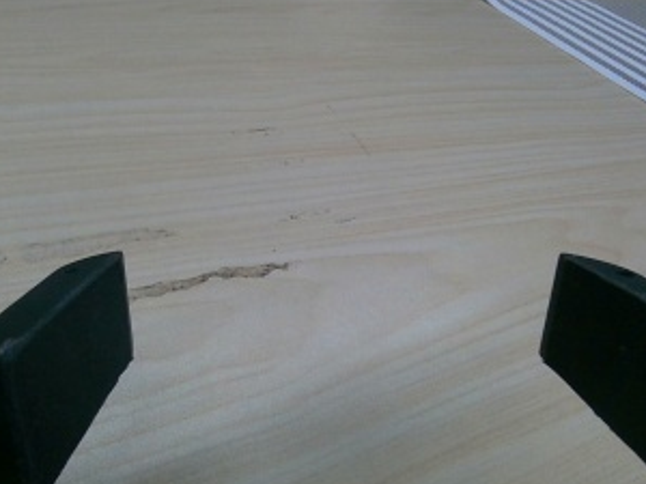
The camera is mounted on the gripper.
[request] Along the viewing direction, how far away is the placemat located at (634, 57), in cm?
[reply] 38.8 centimeters
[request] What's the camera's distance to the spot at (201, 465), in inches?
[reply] 4.3 inches
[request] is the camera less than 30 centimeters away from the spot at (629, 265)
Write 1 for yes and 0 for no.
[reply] 1
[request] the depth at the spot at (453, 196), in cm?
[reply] 20.7 centimeters
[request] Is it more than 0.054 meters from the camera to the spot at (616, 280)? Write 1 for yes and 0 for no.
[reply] 1
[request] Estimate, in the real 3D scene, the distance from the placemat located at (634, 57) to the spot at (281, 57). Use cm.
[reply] 29.9 centimeters
